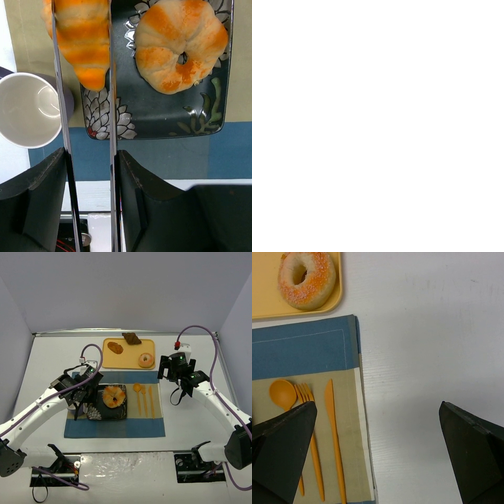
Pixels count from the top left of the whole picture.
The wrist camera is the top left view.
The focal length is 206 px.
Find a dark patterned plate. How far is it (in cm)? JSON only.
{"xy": [208, 115], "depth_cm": 28.3}
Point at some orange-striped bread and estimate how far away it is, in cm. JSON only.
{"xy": [84, 42], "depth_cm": 19.2}
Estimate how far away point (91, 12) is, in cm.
17.8
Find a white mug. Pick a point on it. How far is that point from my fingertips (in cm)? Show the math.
Where the fingertips would meet: pixel (93, 152), depth ≈ 14.9 cm
White mug: pixel (24, 111), depth ≈ 27.1 cm
Forward = object depth - fingertip depth = 27.1 - 14.9 = 12.2 cm
Right of the fingertips ≈ -9.5 cm
Down from the fingertips ≈ -4.1 cm
Distance = √(forward² + right² + down²) = √(12.2² + (-9.5)² + (-4.1)²) = 16.0 cm
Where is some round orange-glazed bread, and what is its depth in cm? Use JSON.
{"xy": [180, 44], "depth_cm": 23.1}
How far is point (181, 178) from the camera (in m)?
0.331
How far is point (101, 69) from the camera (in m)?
0.213
